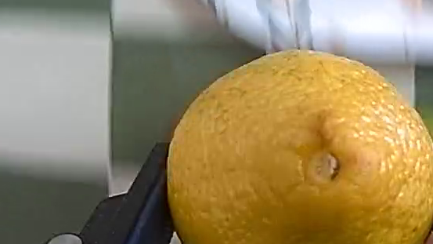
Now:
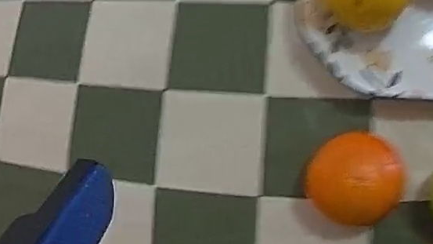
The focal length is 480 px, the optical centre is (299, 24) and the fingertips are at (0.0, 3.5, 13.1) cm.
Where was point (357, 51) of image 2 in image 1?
out of view
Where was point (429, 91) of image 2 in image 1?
[350, 23]
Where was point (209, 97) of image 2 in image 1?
[35, 22]
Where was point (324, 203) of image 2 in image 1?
[199, 184]
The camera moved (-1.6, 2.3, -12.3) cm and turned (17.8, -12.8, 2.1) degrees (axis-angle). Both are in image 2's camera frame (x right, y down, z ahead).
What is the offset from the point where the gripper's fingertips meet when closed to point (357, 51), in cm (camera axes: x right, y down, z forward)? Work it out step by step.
Match in image 1: out of view, so can't triangulate
Estimated depth ≈ 35.4 cm
Right of the camera = (x - centre x) * depth / focal length = (357 - 299) * 35.4 / 480 = 4.3 cm
Down from the camera = (y - centre y) * depth / focal length = (51 - 24) * 35.4 / 480 = 2.0 cm
Offset = (right, down, depth) - fingertips = (4.3, 2.0, 35.4) - (0.0, 3.5, 13.1) = (4.3, -1.5, 22.3) cm
Between the fingers? no
